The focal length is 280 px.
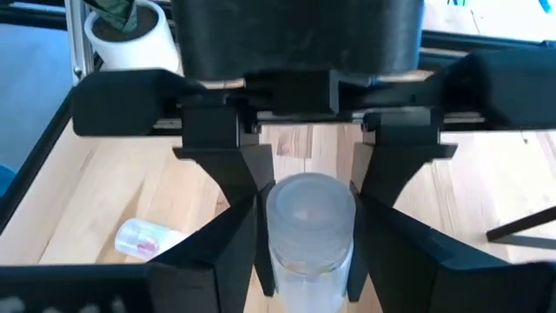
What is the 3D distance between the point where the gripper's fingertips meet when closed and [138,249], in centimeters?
23.3

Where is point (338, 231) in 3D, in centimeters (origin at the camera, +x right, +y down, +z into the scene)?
(2.0, 2.7, 10.2)

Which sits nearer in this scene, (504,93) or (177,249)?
(177,249)

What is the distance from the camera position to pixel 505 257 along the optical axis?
306 millimetres

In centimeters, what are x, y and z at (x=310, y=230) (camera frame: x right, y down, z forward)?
(0.9, 2.6, 9.9)

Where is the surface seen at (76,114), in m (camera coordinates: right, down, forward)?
(-0.074, -0.016, 0.100)

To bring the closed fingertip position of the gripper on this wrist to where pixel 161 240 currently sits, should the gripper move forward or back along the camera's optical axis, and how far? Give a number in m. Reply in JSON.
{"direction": "forward", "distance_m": 0.162}

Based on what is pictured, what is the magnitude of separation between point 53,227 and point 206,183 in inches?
6.46

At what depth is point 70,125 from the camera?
36.1cm

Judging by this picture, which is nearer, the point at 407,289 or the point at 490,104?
the point at 407,289

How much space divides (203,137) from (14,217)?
335mm

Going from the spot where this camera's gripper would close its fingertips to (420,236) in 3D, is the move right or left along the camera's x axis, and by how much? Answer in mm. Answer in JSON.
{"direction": "right", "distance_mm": 24}

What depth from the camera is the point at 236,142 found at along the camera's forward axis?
0.101 meters

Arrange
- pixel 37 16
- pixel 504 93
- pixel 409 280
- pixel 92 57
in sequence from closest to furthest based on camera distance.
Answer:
1. pixel 409 280
2. pixel 504 93
3. pixel 92 57
4. pixel 37 16

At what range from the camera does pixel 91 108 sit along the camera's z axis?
10.0 cm

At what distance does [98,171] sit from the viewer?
331mm

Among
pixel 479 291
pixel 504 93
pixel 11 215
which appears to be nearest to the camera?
pixel 479 291

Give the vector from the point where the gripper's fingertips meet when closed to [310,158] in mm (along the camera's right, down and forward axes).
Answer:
(23, -17, 246)

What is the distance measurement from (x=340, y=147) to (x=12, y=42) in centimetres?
52.4

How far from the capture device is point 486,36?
0.480 meters

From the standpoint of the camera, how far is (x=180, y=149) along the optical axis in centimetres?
10.2

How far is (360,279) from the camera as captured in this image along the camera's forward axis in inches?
4.78

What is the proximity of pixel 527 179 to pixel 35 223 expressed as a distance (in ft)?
1.905

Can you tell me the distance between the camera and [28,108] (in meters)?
0.373

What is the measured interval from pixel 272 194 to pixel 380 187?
4.6cm

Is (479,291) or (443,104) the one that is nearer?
(479,291)

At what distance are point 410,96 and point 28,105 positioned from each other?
478 mm
